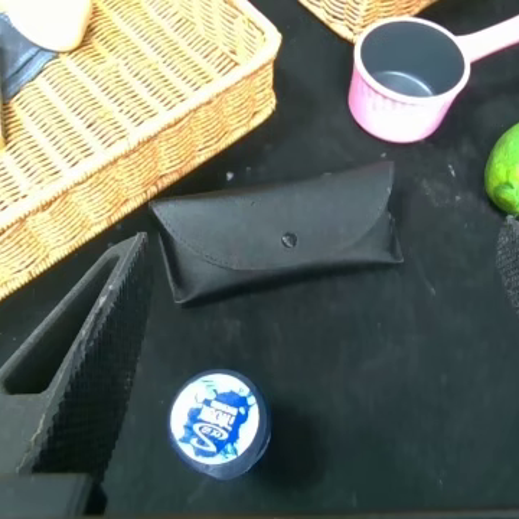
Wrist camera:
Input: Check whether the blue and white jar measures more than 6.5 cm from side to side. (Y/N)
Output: N
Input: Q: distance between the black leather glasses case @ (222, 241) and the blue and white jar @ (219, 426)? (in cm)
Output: 12.9 cm
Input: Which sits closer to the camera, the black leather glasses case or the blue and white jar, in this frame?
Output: the blue and white jar
